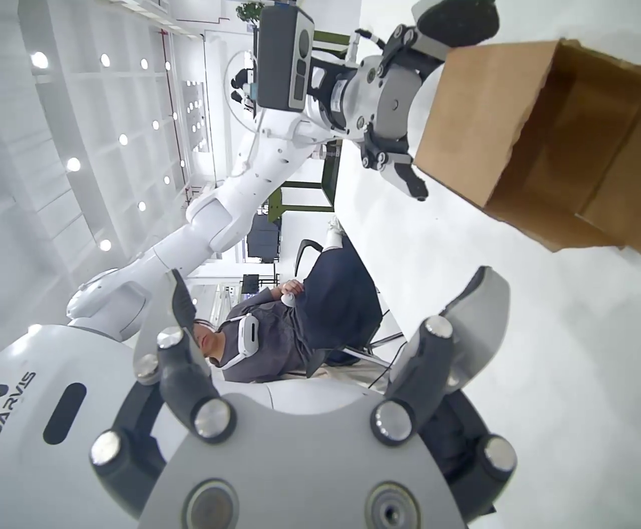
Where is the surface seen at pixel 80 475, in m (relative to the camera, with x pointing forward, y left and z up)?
(0.217, 0.251, -0.243)

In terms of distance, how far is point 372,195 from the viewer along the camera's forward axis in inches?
18.03

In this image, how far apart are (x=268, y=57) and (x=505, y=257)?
251 mm

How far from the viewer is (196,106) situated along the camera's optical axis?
648.9 centimetres

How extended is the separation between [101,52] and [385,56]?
7.14 meters

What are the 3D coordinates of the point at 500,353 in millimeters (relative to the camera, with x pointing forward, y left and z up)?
(205, -170, -94)

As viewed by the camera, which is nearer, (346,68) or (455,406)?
(455,406)

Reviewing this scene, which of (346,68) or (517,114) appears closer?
(517,114)

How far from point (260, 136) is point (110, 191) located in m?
6.31

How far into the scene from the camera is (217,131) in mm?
6658

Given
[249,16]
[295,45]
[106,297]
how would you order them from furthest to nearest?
[249,16] > [106,297] > [295,45]

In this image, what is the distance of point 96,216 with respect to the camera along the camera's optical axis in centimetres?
460.7

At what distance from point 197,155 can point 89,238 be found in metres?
3.73

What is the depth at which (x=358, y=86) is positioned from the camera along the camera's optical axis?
22.1 centimetres

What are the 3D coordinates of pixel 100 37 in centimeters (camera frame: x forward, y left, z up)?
(427.7, 431.4, 432.3)

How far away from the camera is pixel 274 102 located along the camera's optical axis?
18.1cm

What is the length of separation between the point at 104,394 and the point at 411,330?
41.9 centimetres

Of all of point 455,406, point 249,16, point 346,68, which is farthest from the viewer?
point 249,16

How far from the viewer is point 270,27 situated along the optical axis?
15.8 centimetres

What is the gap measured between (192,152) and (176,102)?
54.16 inches

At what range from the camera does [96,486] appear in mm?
219

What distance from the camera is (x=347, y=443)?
0.05 metres

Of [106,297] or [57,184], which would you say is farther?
[57,184]
